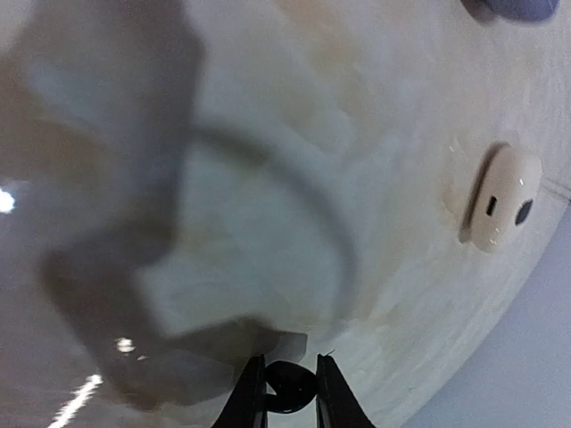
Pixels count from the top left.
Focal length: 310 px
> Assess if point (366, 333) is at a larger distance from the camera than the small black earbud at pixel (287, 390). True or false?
True
